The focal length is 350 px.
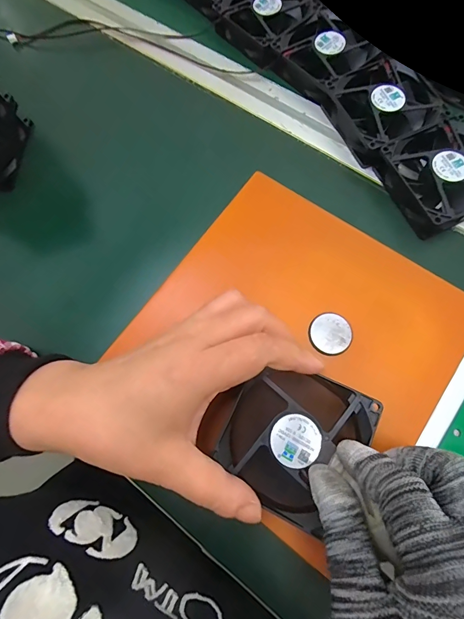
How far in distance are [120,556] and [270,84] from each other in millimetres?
379

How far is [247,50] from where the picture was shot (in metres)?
0.334

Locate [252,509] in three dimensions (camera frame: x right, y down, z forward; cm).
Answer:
(1.2, 10.3, 19.1)

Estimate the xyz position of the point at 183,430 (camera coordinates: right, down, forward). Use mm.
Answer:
(-25, 62, 189)

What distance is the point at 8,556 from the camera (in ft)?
0.555

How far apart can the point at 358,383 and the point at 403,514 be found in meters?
0.100

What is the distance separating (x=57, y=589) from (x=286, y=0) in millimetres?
472

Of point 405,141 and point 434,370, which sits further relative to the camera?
point 405,141

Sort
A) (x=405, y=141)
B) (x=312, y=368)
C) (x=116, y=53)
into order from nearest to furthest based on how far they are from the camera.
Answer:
(x=312, y=368) → (x=405, y=141) → (x=116, y=53)

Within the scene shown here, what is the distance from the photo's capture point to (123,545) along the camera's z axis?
0.628 feet

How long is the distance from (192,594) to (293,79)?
0.397 metres

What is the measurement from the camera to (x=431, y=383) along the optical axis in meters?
0.231

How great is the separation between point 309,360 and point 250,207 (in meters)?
0.130

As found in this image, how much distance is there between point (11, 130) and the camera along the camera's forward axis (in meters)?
0.313

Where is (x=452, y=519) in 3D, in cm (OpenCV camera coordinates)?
(9.3, 8.8, 14.9)

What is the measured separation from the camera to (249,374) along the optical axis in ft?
0.631

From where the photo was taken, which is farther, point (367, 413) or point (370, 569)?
point (367, 413)

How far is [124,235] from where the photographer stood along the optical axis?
528mm

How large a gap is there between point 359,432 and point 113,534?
14.2 centimetres

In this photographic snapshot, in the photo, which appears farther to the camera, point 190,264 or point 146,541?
point 190,264

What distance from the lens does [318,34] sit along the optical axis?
0.306 m

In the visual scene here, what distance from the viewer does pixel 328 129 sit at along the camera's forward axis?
308 millimetres

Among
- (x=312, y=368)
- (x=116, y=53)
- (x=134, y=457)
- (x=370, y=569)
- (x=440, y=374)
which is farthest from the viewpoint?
(x=116, y=53)
